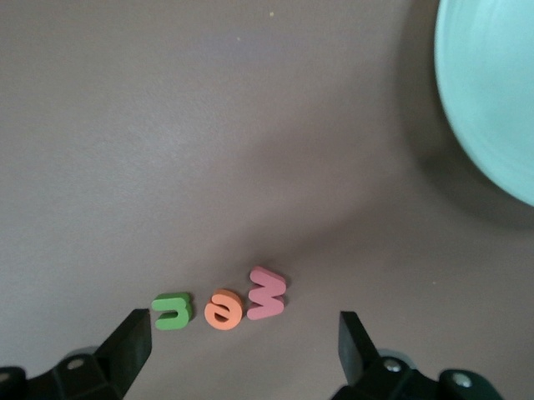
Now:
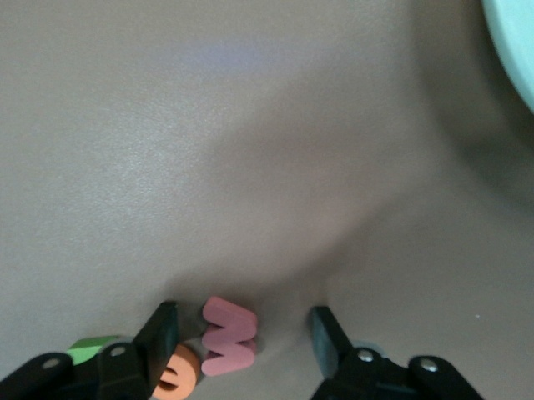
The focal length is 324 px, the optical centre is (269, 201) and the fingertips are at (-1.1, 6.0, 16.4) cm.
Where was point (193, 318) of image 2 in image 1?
[242, 279]
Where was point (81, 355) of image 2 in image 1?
[163, 304]
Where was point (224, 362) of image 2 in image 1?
[262, 310]
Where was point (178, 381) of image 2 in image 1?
[230, 316]
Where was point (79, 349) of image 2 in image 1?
[162, 300]
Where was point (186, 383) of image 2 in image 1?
[235, 318]
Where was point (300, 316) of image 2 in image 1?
[316, 279]
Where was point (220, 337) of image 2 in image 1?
[261, 293]
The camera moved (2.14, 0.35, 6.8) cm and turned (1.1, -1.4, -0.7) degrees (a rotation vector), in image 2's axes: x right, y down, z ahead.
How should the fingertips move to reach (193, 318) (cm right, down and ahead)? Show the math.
Match in image 1: (242, 279)
Lens distortion: small
With the camera's turn undone = (242, 279) rotated by (-1.1, 1.4, 0.7) degrees = (249, 285)
Disparity in x = 249 - 193 = 56 px
Pixels from centre = 249 - 269 = -20 px
Depth = (focal length × move right - pixels from centre × move ahead) / disparity = (324 × 2.14 - (-20) × 6.8) / 56 = (693.36 - (-136)) / 56 = 829.36 / 56 = 14.8 cm
Right of the camera = (x - centre x) × depth / focal length = (193 - 269) × 14.8 / 324 = -3.5 cm
Down from the camera = (y - centre y) × depth / focal length = (318 - 201) × 14.8 / 324 = 5.3 cm
Offset = (right, down, depth) - fingertips = (-3.5, 5.3, 14.8) - (-1.1, 6.0, 16.4) = (-2.4, -0.7, -1.6) cm
Would the fingertips close on that exact spot? maybe
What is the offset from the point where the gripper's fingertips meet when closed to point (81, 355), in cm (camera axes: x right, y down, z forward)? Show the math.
Match in image 1: (163, 304)
Lens distortion: small
With the camera's turn undone = (163, 304) rotated by (-1.1, 1.4, 0.7) degrees = (170, 309)
Disparity in x = 170 - 81 = 89 px
Pixels from centre = 170 - 269 = -99 px
Depth = (focal length × move right - pixels from centre × move ahead) / disparity = (324 × 2.14 - (-99) × 6.8) / 89 = (693.36 - (-673.2)) / 89 = 1366.56 / 89 = 15.4 cm
Right of the camera = (x - centre x) × depth / focal length = (81 - 269) × 15.4 / 324 = -8.9 cm
Down from the camera = (y - centre y) × depth / focal length = (355 - 201) × 15.4 / 324 = 7.3 cm
Offset = (right, down, depth) - fingertips = (-8.9, 7.3, 15.4) - (-1.1, 6.0, 16.4) = (-7.8, 1.3, -1.0) cm
Would the fingertips close on that exact spot? no
